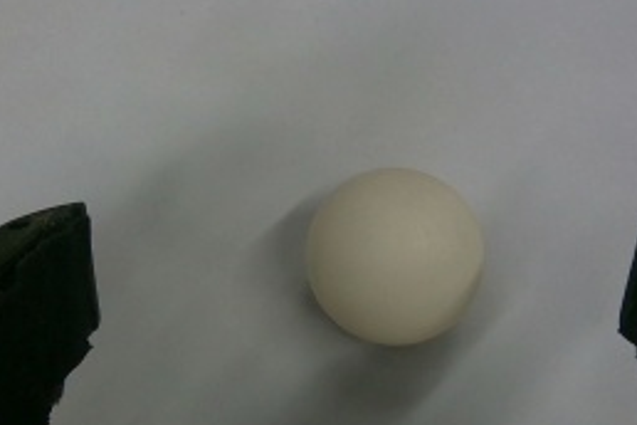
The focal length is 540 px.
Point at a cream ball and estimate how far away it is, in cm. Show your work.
Location: (393, 255)
Edges: (304, 256), (482, 256)
Span in the image = 482 - 304 = 178 px
Real span ~ 3.9 cm
Distance = focal length * real span / span in the image = 540 * 3.9 / 178 = 11.8 cm
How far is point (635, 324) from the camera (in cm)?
7.7
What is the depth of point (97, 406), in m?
0.13
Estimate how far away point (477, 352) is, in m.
0.14
